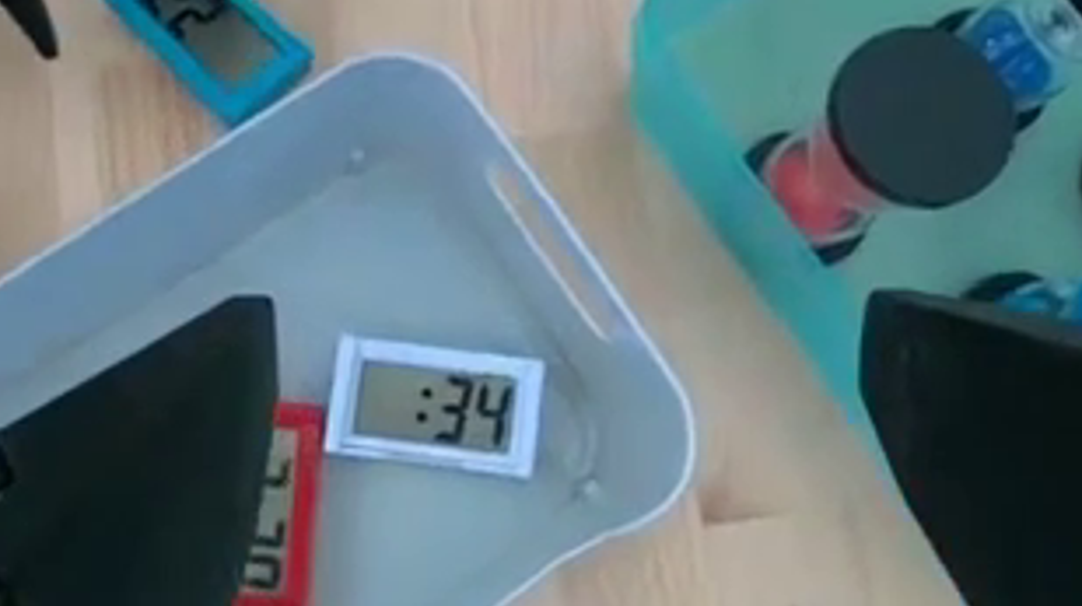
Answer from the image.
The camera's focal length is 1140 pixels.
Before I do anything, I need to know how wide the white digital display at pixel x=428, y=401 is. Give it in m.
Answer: 0.035
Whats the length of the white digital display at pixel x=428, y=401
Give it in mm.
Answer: 63
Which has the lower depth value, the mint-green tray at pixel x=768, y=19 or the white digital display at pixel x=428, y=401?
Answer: white digital display
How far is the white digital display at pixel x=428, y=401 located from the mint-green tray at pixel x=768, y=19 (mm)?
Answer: 176
